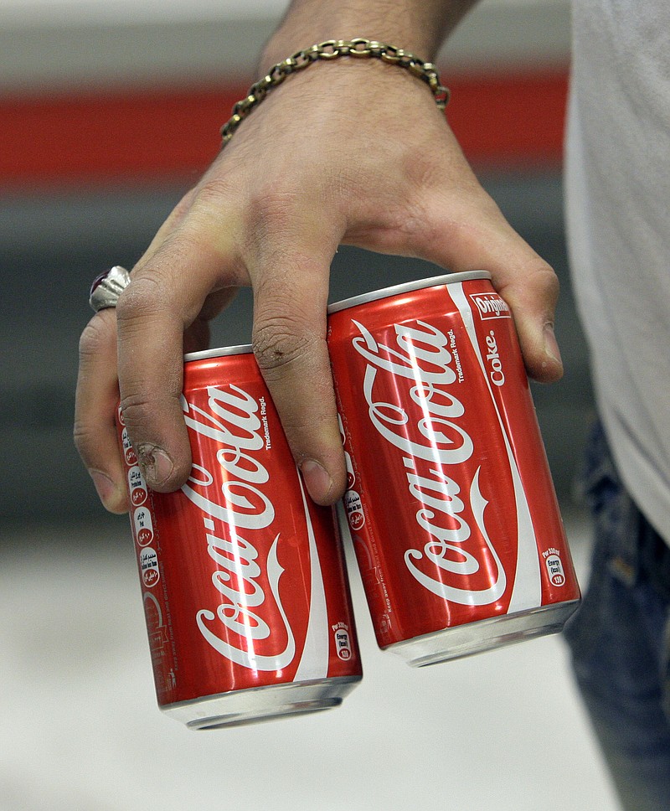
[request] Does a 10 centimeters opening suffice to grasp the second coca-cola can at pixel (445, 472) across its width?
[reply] yes
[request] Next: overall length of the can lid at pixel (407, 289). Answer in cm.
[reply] 5.1 centimeters
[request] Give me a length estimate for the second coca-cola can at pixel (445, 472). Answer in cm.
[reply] 11.4 centimeters
